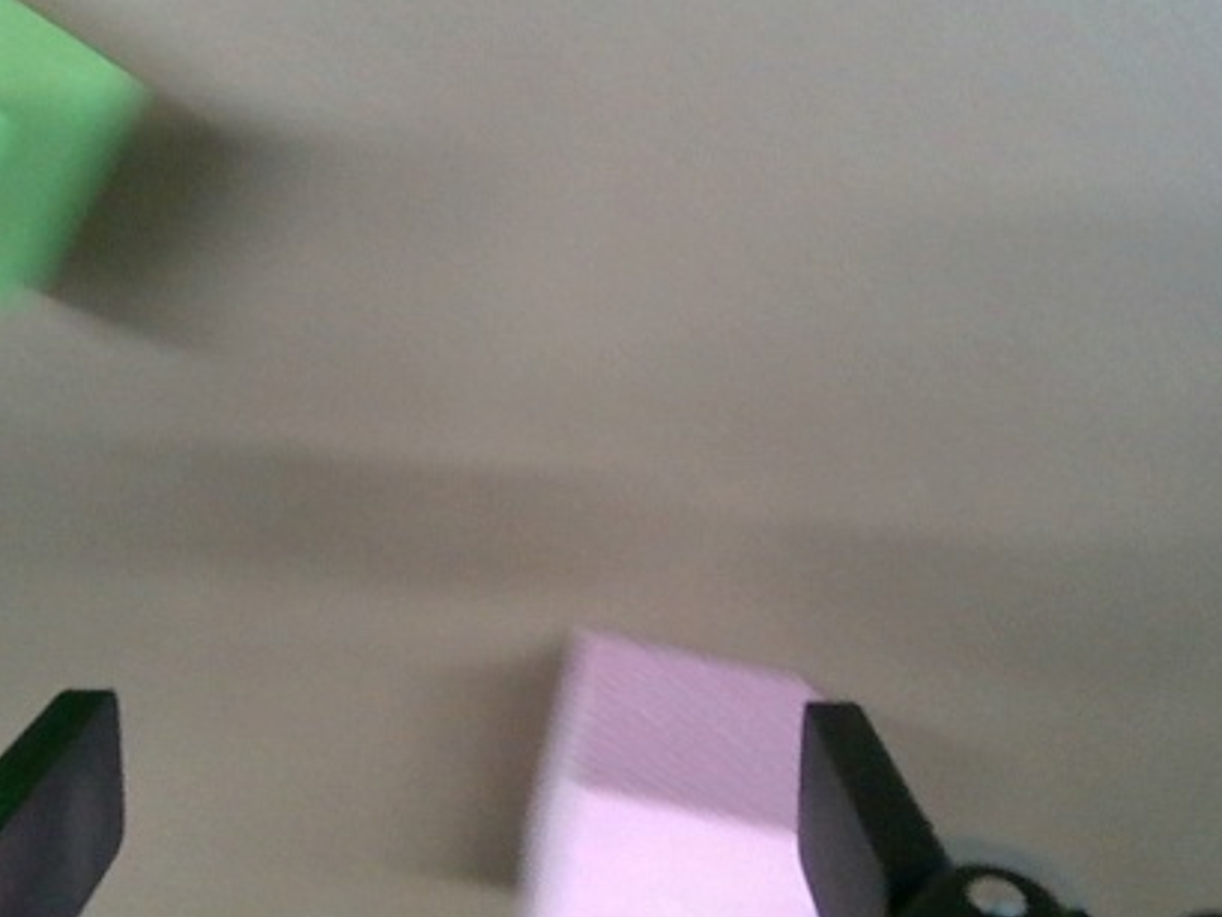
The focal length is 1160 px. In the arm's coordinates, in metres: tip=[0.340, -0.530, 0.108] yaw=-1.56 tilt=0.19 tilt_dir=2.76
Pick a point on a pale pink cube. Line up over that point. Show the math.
Pale pink cube: at (661, 819)
Spot straight below the gripper: (527, 456)
Gap right in the picture ≈ 0.030 m
Gap up in the picture ≈ -0.061 m
Picture right, in the arm's axes = (cos(yaw), sin(yaw)) = (cos(-1.56), sin(-1.56)) = (0.011, -1.000)
Picture up, in the arm's axes = (-sin(yaw), cos(yaw)) = (1.000, 0.011)
Move = gap right · picture right + gap up · picture up = 0.030 · (0.011, -1.000) + (-0.061) · (1.000, 0.011) = (-0.061, -0.031) m
Goal = tip + move = (0.340, -0.530) + (-0.061, -0.031) = (0.279, -0.561) m
Distance to move = √((-0.061)² + (-0.031)²) = 0.068 m
Lined up already (within 0.02 m)? 0.068 ≥ 0.02, so no
